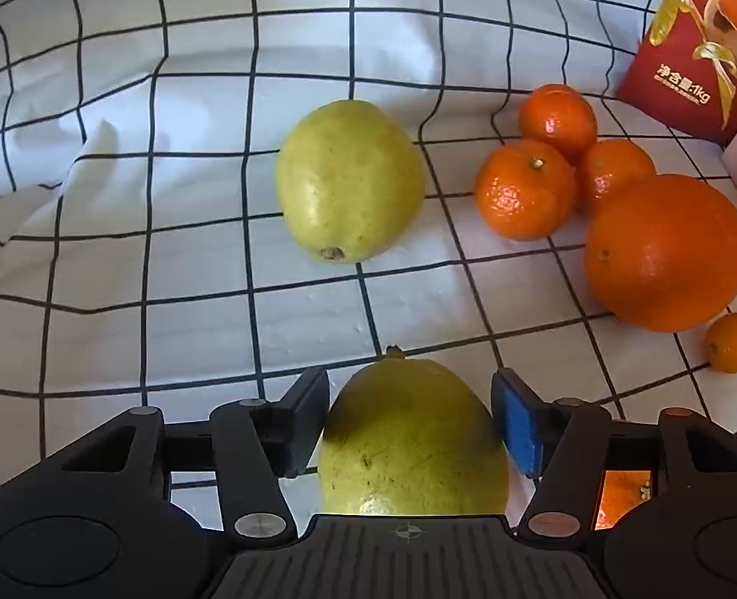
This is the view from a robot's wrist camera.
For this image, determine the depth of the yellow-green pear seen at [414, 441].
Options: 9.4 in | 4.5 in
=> 4.5 in
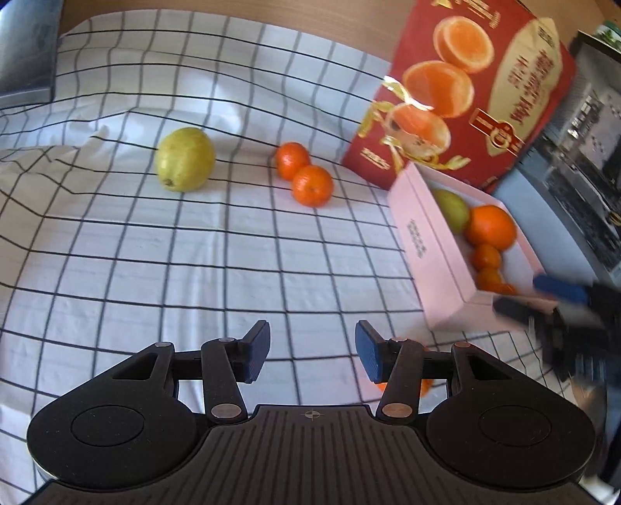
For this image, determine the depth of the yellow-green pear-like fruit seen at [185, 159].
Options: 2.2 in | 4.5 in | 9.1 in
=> 9.1 in
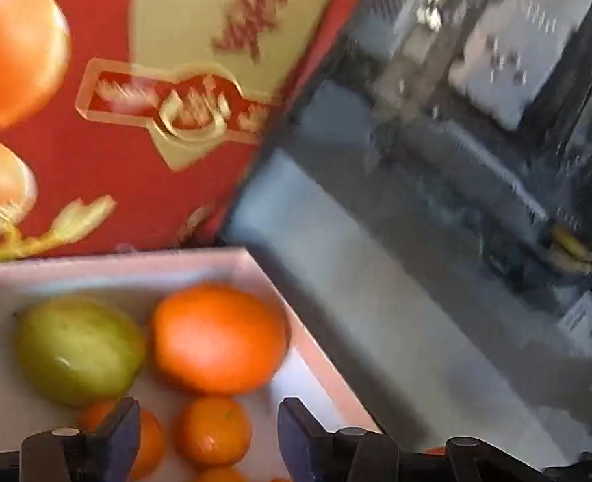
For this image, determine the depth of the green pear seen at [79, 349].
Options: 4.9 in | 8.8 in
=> 8.8 in
